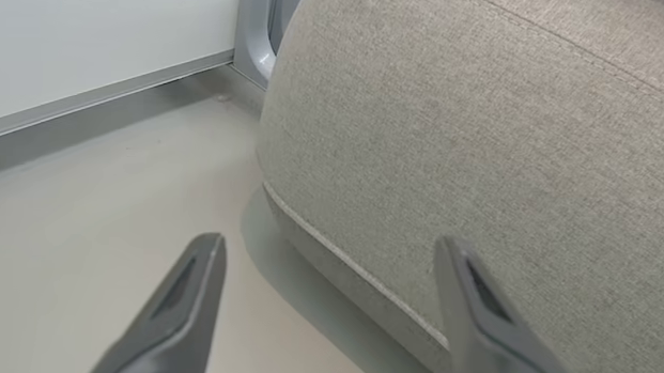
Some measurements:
1. The seat at pixel [593, 154] or the point at [152, 208], farther from camera?
the point at [152, 208]
2. Can you measure the point at [488, 115] to the seat at pixel [593, 154] in millimetres?
59 mm
3. Report the depth value at the point at [510, 219]. Give it in millimetres.
305 mm
4. What depth would a depth sensor at the camera report for the point at [488, 115] in millimetres?
302 mm
5. the depth at the point at [65, 372] in millimetres?
401 mm
6. Estimate, in the real 3D scene, the distance from the point at [478, 285] to the point at [662, 48]. Give it in millimetres.
259 mm
7. Of the point at [478, 285] and the point at [662, 48], is the latter farther from the camera? True or false?
true
8. Distance of the point at [637, 280] from the lens in millimetres?
273 mm
